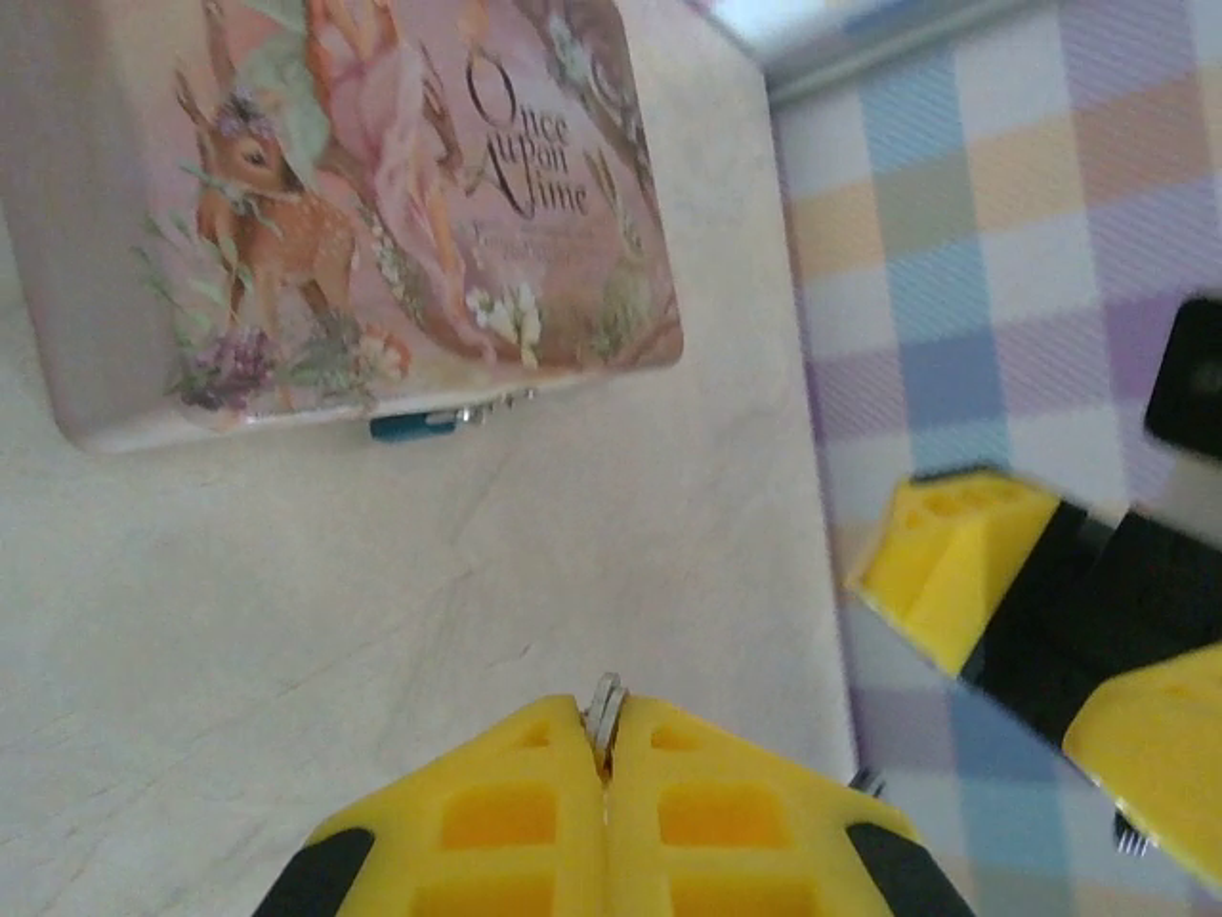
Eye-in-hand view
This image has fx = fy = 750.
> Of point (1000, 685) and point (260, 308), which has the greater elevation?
Point (1000, 685) is higher.
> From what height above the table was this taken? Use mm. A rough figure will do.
It's 261 mm up.
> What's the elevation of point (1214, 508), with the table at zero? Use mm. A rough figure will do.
Its height is 274 mm.
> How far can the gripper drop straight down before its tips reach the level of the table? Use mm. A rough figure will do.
The tips are 203 mm up.
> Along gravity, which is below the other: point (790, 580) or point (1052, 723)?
Point (790, 580) is lower.
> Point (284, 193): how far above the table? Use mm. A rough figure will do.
It's 86 mm up.
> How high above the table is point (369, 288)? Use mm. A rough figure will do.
It's 85 mm up.
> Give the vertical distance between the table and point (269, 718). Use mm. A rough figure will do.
It's 0 mm up.
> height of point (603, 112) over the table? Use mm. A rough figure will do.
It's 86 mm up.
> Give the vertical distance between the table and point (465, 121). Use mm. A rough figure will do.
It's 85 mm up.
